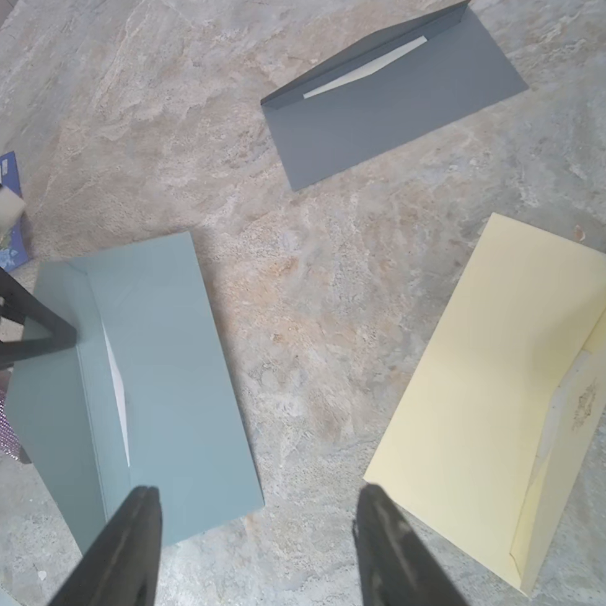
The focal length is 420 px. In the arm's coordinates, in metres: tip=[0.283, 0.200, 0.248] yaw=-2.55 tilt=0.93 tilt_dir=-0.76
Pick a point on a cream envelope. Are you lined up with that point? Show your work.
Cream envelope: pixel (506, 406)
Going straight down, the gripper lands at: (348, 483)
Offset right in the image ≈ 0.114 m
Offset up in the image ≈ 0.046 m
Image right, in the arm's axes = (cos(yaw), sin(yaw)) = (cos(-2.55), sin(-2.55)) = (-0.830, -0.558)
Image up, in the arm's axes = (-sin(yaw), cos(yaw)) = (0.558, -0.830)
Move = offset right × image right + offset up × image up = 0.114 × (-0.830, -0.558) + 0.046 × (0.558, -0.830) = (-0.069, -0.102) m
New position = tip + move = (0.283, 0.200) + (-0.069, -0.102) = (0.214, 0.098) m
Distance to move = √((-0.069)² + (-0.102)²) = 0.123 m
Lined up (within 0.02 m)? 0.123 ≥ 0.02, so no
